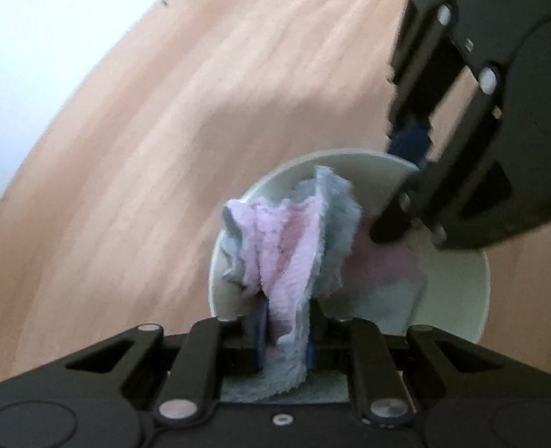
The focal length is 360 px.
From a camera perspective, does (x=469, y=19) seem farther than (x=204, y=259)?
No

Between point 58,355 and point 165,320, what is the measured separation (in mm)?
108

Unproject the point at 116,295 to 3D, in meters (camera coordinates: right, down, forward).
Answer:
(-0.118, 0.054, 0.251)

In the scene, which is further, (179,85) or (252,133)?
(179,85)

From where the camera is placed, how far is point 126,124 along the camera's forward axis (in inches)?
12.03

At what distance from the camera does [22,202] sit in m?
0.303

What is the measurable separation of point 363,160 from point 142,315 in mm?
183

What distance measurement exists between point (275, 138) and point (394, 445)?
9.50 inches

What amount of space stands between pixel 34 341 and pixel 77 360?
0.249m

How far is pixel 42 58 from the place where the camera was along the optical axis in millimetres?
251

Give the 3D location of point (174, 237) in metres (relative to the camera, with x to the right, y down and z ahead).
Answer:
(-0.073, 0.010, 0.257)

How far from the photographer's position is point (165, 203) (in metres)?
0.268

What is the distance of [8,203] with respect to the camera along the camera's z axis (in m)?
0.304

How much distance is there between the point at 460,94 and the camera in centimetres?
25.1

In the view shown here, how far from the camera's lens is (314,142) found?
0.261m

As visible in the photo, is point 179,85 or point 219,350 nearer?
point 219,350

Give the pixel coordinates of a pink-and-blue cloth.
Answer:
(285, 252)

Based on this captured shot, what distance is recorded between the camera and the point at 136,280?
251 millimetres
